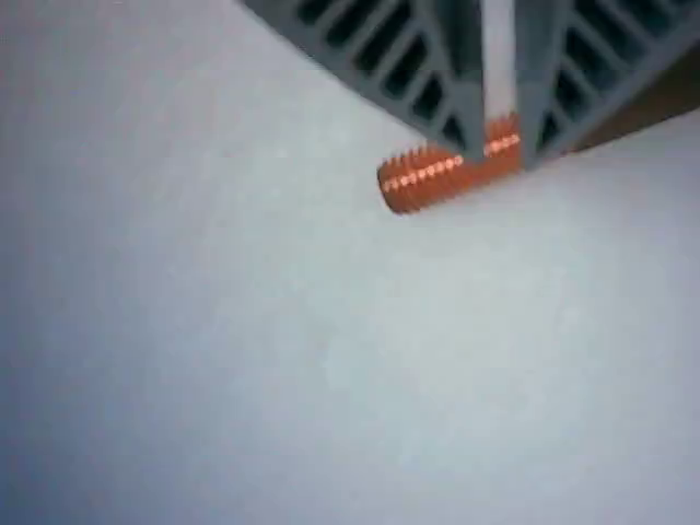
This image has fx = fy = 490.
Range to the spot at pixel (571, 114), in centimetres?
The camera sees the spot at pixel (571, 114) at a depth of 8 centimetres.

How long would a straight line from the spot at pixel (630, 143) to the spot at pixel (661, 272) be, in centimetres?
The estimated distance from the spot at pixel (661, 272) to the spot at pixel (630, 143) is 6 centimetres.

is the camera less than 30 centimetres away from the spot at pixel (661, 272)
yes

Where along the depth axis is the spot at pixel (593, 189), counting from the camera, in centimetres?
From where the picture was taken, the spot at pixel (593, 189) is about 19 centimetres away.

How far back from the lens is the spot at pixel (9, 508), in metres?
The distance between the lens and the spot at pixel (9, 508) is 0.15 metres.

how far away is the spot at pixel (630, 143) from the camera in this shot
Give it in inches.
Measured from the camera, the spot at pixel (630, 143) is 8 inches away.

